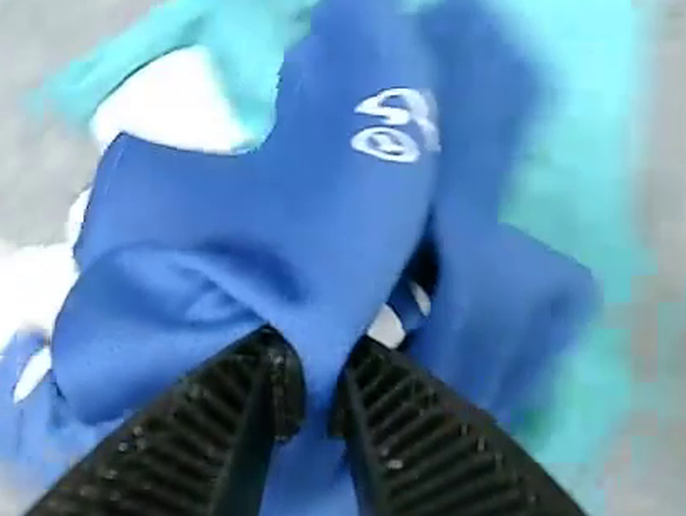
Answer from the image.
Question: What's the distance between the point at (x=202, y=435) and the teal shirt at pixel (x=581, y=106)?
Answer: approx. 23.4 centimeters

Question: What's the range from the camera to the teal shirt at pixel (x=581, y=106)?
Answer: approx. 29.1 centimeters

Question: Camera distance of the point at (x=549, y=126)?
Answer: approx. 28.8 centimeters

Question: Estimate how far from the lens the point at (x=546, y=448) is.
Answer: approx. 26.8 centimeters

